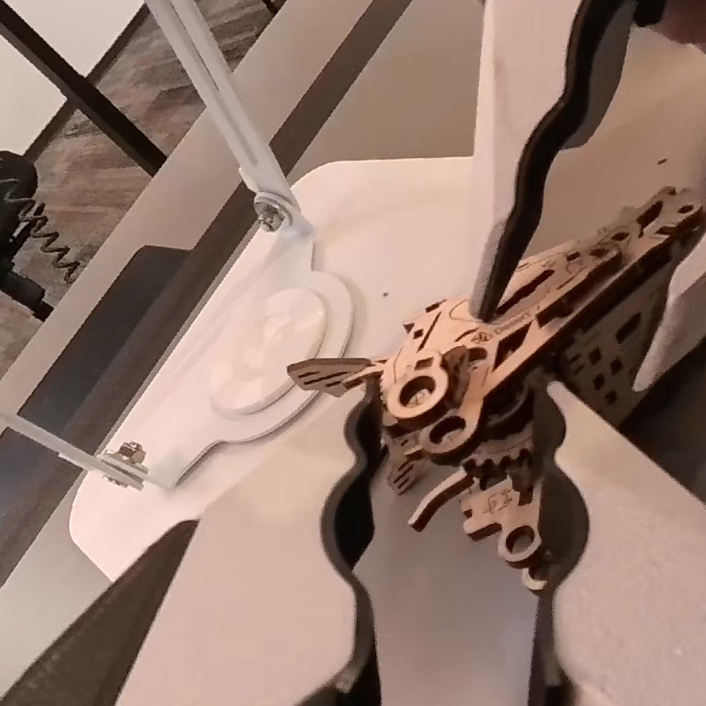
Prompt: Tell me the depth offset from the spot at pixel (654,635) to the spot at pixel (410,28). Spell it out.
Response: fourteen inches

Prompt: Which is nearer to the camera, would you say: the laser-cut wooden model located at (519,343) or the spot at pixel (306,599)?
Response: the spot at pixel (306,599)

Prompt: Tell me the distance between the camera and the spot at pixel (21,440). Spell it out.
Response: sixteen inches

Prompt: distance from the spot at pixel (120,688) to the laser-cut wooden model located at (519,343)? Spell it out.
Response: four inches

